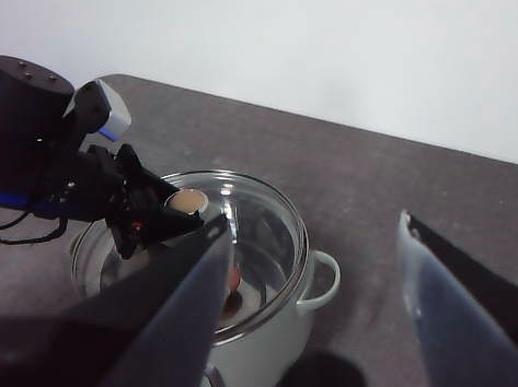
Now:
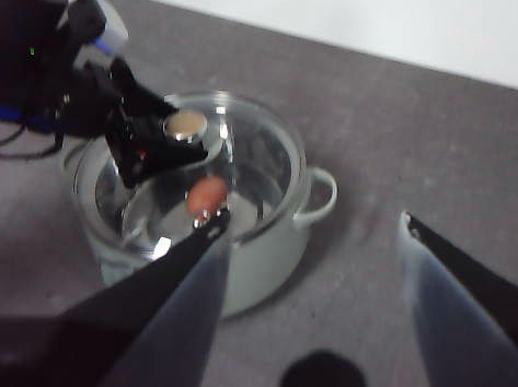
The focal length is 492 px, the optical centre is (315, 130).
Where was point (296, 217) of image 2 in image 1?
[299, 302]
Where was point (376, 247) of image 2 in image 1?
[381, 332]
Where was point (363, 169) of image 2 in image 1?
[366, 249]
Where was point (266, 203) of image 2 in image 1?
[269, 287]
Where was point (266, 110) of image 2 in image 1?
[269, 193]
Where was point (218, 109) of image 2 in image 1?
[223, 191]
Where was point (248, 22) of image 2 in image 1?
[252, 103]
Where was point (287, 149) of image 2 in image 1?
[289, 228]
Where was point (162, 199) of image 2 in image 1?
hidden
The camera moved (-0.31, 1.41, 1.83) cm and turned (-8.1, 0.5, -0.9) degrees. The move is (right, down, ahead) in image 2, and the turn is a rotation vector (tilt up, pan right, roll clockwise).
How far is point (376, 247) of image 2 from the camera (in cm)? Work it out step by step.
In image 1: (381, 332)
Lens distortion: small
With the camera's turn undone = (381, 332) rotated by (8.1, -0.5, 0.9) degrees = (371, 255)
Disparity in y = 255 - 247 = 8 px, too small to triangulate
Depth ≈ 61.5 cm
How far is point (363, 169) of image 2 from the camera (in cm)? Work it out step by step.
In image 1: (366, 249)
Lens distortion: small
With the camera's turn undone = (366, 249) rotated by (8.1, -0.5, 0.9) degrees = (359, 178)
Disparity in y = 178 - 169 = 9 px, too small to triangulate
Depth ≈ 71.1 cm
